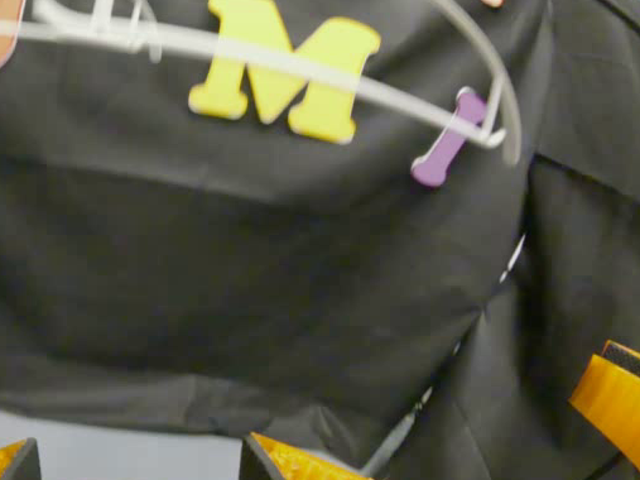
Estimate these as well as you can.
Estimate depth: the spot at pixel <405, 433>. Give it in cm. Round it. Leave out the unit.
116
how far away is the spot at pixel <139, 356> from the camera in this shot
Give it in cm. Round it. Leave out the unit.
97
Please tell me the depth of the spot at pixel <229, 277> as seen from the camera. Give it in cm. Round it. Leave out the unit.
91
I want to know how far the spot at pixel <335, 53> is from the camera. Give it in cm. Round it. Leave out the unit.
70
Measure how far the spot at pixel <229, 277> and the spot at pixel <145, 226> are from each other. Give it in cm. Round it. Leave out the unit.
24
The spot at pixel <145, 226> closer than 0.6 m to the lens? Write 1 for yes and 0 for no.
0
